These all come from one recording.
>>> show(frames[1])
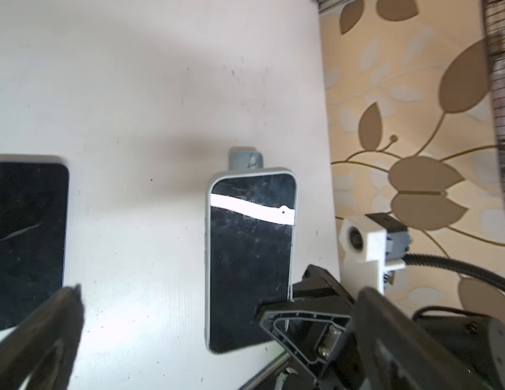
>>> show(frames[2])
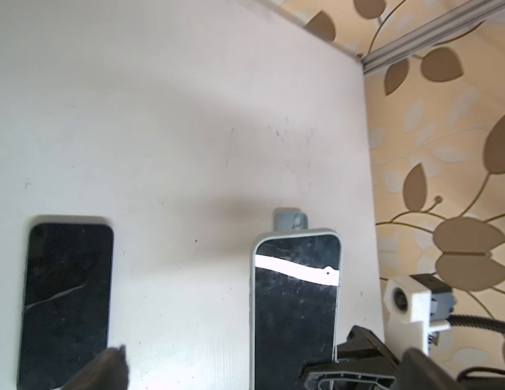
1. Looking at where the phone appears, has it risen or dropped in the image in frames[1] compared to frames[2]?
risen
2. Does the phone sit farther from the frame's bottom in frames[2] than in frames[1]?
no
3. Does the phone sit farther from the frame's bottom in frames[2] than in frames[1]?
no
